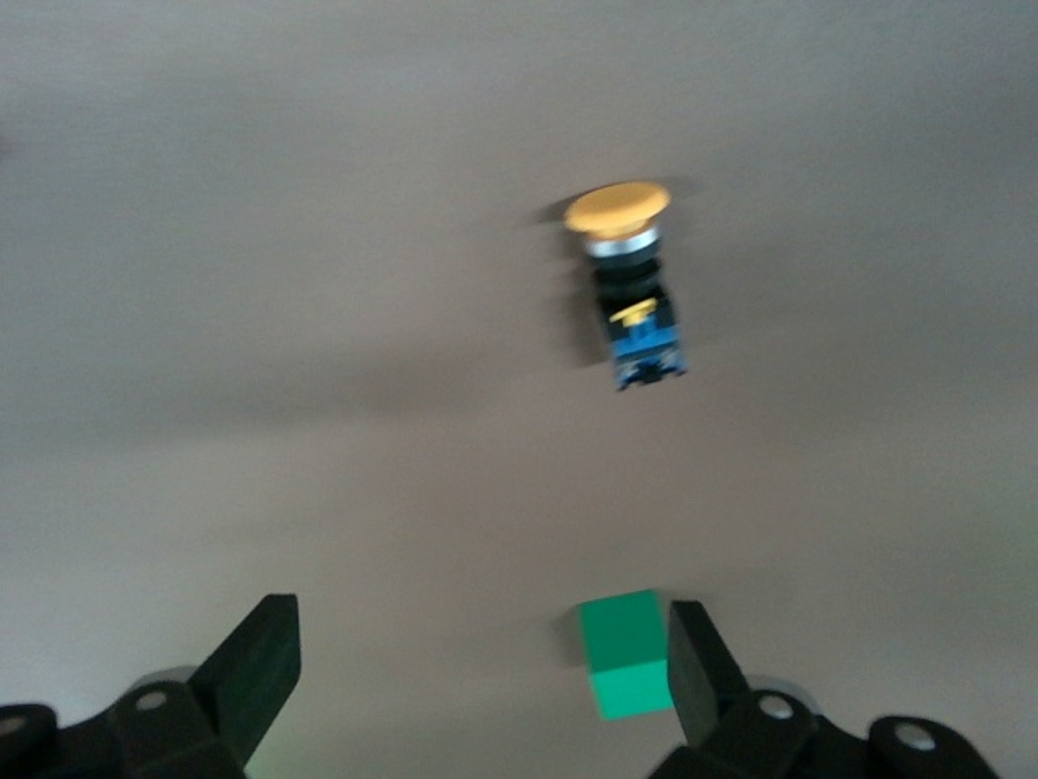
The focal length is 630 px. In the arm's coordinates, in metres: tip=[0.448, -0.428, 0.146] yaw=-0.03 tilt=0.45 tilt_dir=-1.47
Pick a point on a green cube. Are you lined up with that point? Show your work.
Green cube: at (625, 633)
Going straight down, the gripper lands at: (480, 362)
Gap right in the picture ≈ 0.076 m
Gap up in the picture ≈ -0.173 m
Picture right, in the arm's axes = (cos(yaw), sin(yaw)) = (cos(-0.03), sin(-0.03)) = (1.000, -0.030)
Picture up, in the arm's axes = (-sin(yaw), cos(yaw)) = (0.030, 1.000)
Move = gap right × picture right + gap up × picture up = 0.076 × (1.000, -0.030) + (-0.173) × (0.030, 1.000) = (0.071, -0.175) m
New position = tip + move = (0.448, -0.428) + (0.071, -0.175) = (0.519, -0.603) m
Distance to move = √(0.071² + (-0.175)²) = 0.189 m
Lined up (within 0.02 m)? 0.189 ≥ 0.02, so no
